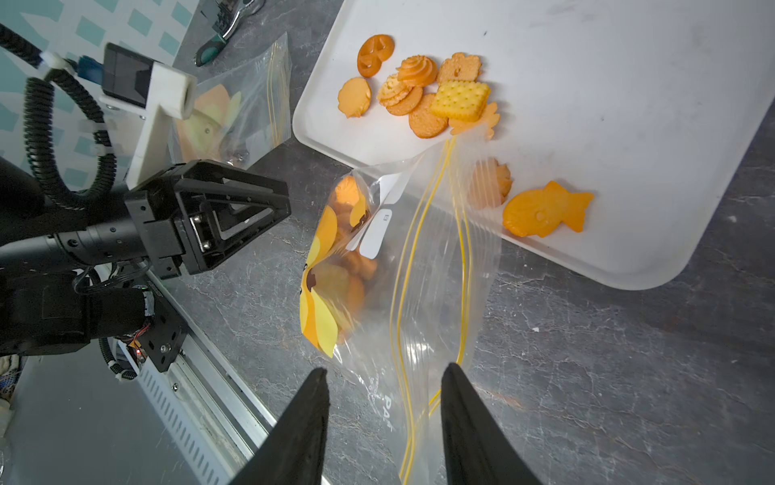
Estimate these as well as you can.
(1) Which half of the photo would a careless crop have to discard to lose the part of the ziploc bag located at x=238, y=123, left or right?
Options: left | right
Solution: left
(2) Turning the photo upside down by flipping it top to bottom, on which side would the white tray located at x=633, y=88 appear, right or left?
Options: right | left
Solution: right
